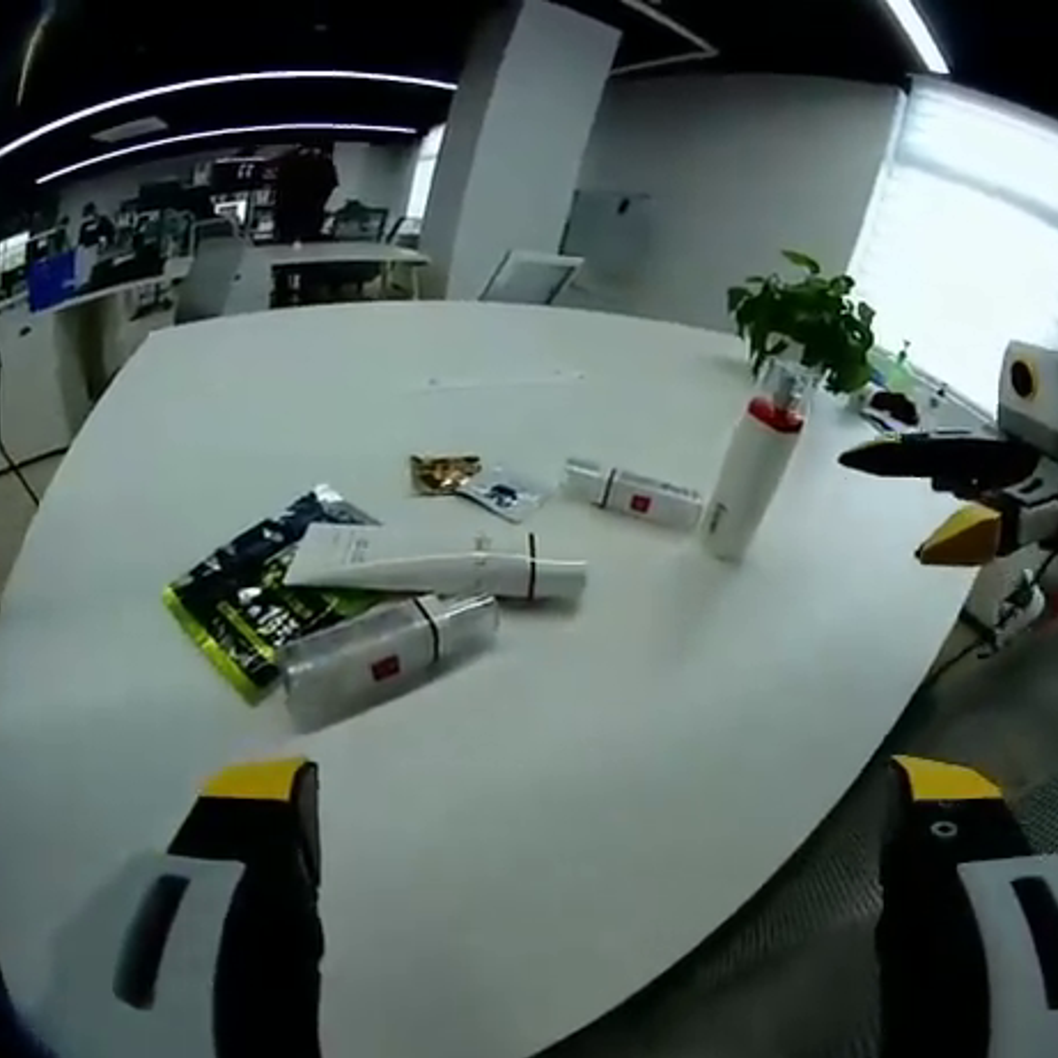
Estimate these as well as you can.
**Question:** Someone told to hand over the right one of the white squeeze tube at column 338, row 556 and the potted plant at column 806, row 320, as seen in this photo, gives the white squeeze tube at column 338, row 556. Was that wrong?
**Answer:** yes

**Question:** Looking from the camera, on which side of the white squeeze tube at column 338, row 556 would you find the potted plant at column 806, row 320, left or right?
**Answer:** right

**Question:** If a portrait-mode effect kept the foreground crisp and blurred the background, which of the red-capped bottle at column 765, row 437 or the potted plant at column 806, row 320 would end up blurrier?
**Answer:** the potted plant

